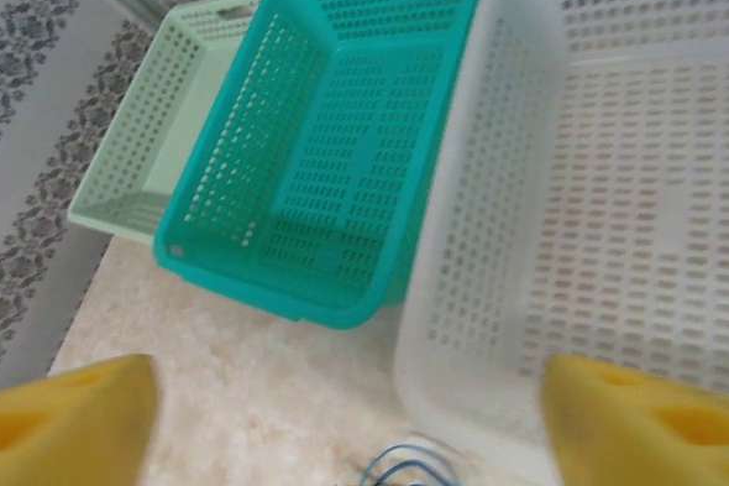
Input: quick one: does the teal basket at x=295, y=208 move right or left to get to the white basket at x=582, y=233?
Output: right
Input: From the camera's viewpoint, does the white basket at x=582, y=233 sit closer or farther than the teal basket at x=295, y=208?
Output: closer
